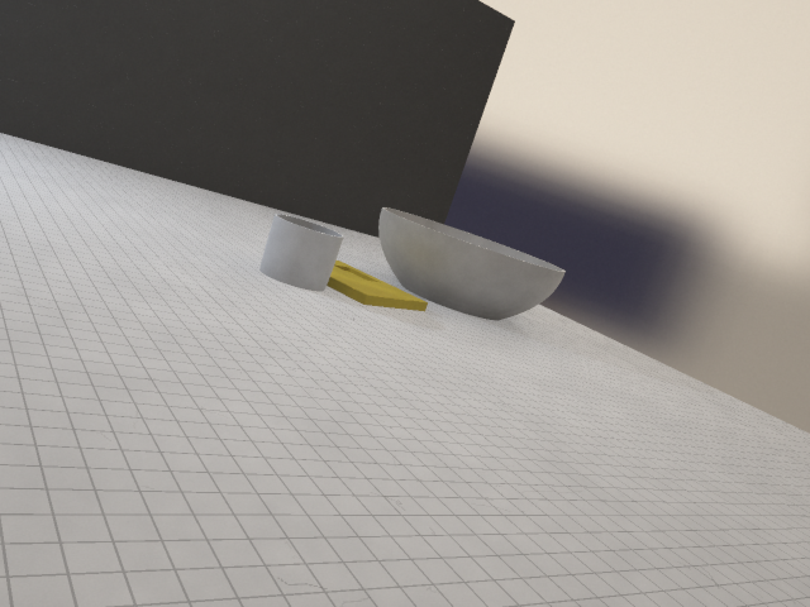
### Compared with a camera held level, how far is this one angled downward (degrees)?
9°

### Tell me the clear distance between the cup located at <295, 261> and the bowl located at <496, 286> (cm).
13cm

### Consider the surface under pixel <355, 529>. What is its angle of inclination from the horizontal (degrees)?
0°

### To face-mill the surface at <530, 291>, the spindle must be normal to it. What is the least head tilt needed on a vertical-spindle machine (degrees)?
66°

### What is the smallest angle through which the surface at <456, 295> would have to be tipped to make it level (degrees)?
45°

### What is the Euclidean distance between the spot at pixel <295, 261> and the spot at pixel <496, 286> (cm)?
27cm

